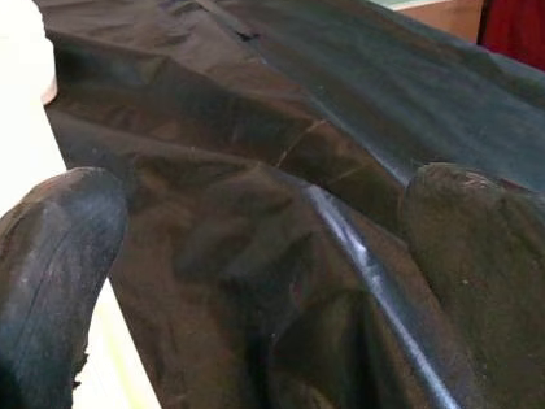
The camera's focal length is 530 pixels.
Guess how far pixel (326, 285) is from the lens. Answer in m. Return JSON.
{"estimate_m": 0.178}
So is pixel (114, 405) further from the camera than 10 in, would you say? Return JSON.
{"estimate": false}
